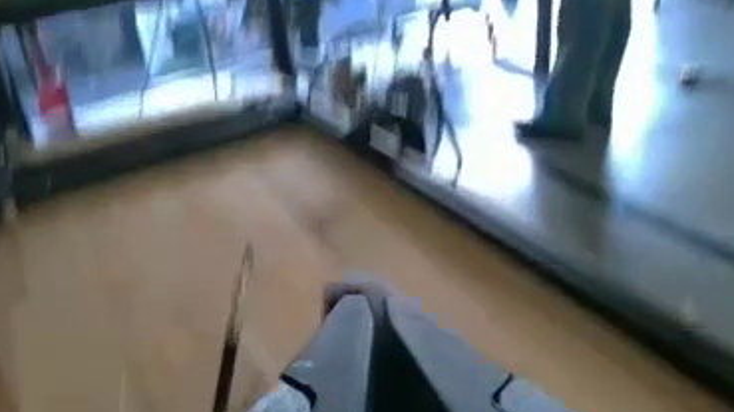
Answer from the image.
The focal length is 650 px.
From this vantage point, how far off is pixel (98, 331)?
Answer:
42.1 centimetres
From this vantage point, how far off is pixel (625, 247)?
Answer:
205.3 centimetres
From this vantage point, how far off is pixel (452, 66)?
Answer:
373.5 centimetres
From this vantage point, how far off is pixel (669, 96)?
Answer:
307.6 centimetres
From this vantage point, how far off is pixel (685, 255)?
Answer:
198.6 centimetres
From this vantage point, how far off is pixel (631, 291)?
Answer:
38.9 centimetres
